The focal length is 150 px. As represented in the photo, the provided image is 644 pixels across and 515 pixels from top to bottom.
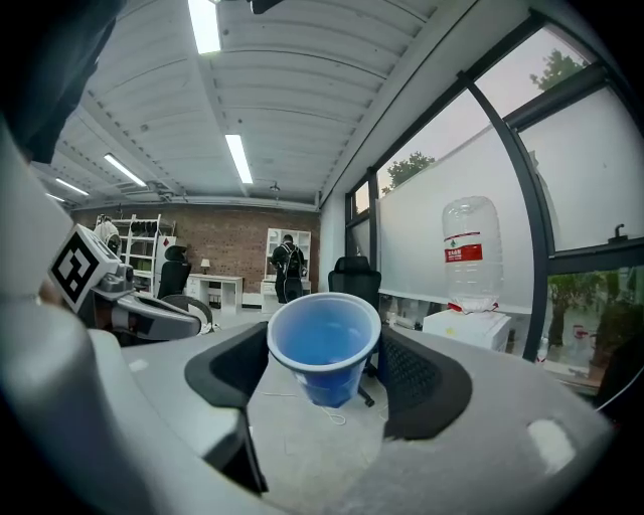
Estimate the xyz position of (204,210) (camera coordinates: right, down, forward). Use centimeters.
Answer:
(-282.4, -104.7, 305.0)

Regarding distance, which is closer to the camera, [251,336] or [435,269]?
[251,336]

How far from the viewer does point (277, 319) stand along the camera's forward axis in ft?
0.29

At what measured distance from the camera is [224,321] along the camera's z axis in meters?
2.19

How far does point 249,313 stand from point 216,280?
0.94m

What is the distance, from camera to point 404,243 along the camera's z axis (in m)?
1.48

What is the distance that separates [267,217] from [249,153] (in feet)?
5.11

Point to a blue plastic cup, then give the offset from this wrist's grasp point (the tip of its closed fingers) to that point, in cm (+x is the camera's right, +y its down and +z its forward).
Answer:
(325, 346), offset (1.0, 1.9, 0.2)

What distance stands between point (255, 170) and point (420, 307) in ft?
10.67

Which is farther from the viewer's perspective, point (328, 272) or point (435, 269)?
point (328, 272)

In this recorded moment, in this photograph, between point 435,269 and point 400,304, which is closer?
point 435,269

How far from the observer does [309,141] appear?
1.87 meters

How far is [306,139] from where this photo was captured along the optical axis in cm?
183.2

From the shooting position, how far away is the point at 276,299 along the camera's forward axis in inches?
105.35

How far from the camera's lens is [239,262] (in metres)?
3.20

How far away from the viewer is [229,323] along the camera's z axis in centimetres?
212.2

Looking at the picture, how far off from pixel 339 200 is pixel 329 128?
1376mm

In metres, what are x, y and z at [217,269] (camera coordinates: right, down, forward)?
(-2.379, 0.339, 3.062)
